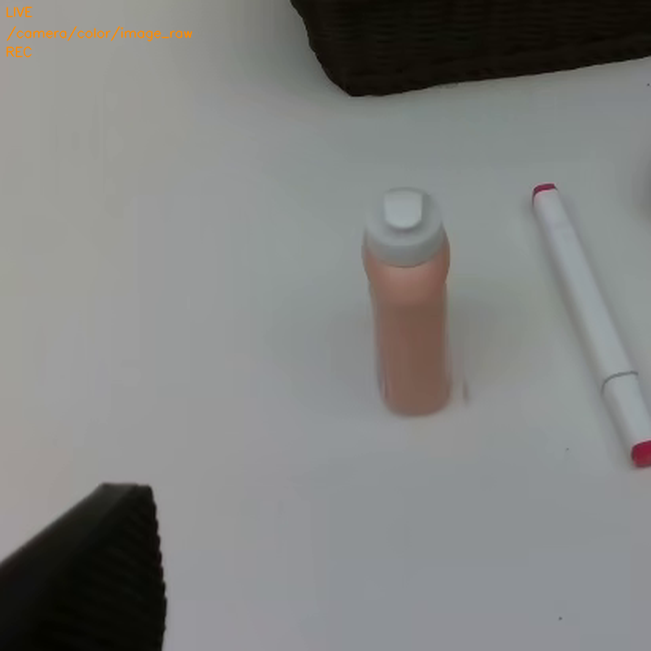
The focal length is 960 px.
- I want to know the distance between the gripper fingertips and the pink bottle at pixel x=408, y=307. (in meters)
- Measured from the fingertips, the pink bottle at pixel x=408, y=307 is 0.245 m away.
